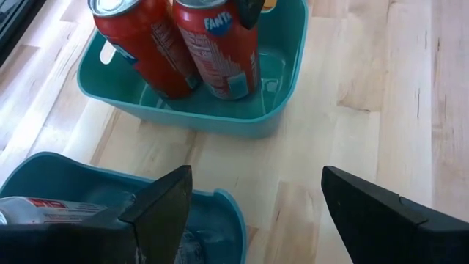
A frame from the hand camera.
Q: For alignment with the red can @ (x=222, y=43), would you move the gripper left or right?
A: left
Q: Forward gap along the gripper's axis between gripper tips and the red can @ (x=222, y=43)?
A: 0.098 meters
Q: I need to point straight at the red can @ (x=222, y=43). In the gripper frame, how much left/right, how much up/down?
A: 0.021 meters left, then 0.059 meters up
